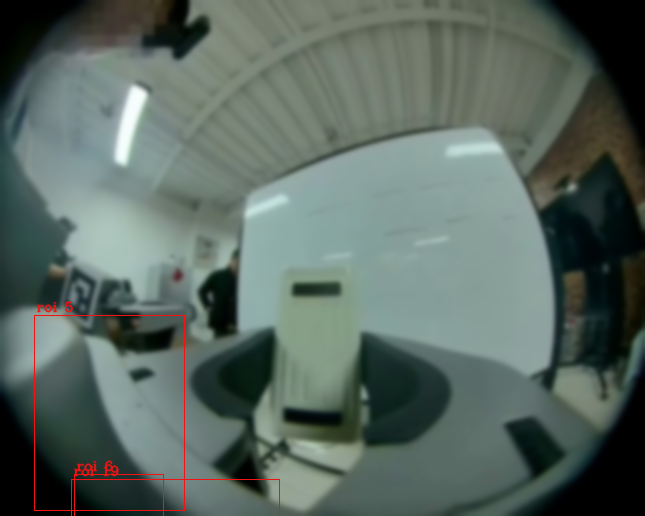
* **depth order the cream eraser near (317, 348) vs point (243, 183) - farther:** point (243, 183)
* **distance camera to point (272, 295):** 543 millimetres
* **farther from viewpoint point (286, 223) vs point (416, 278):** point (286, 223)
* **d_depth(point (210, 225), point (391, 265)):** 1946 millimetres
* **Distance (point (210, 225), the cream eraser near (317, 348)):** 3105 millimetres
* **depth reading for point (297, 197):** 597 millimetres
